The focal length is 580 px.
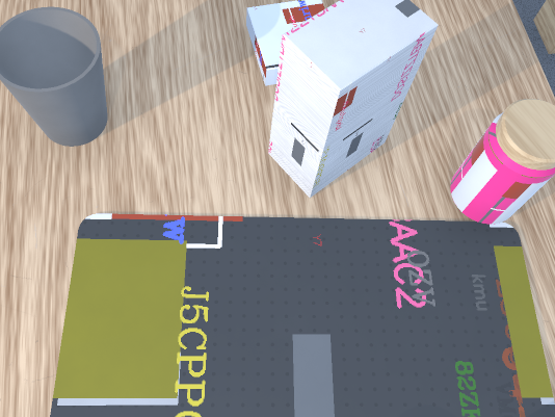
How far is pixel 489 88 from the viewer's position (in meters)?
0.607

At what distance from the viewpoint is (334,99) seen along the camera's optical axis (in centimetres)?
40.1

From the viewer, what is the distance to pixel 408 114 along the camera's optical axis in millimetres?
585

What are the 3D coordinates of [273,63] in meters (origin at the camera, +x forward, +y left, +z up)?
(0.566, 0.004, 0.141)

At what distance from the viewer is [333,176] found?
53.3cm

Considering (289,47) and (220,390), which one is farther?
(220,390)

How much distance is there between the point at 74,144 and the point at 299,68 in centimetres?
24.1

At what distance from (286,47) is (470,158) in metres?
0.195

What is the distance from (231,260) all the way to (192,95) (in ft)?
0.587

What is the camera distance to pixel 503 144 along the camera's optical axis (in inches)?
17.50

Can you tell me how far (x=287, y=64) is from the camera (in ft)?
1.395

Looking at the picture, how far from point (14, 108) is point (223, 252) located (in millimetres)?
249

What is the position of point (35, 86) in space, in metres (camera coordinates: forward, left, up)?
(0.526, 0.219, 0.110)

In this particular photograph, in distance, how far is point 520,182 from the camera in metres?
0.458

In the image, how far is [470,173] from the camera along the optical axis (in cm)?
49.7

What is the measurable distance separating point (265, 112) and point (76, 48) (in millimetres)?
183

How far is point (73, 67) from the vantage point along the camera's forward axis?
0.533 meters

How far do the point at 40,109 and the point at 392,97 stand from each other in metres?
0.287

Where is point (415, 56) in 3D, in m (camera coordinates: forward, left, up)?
(0.439, -0.104, 0.115)
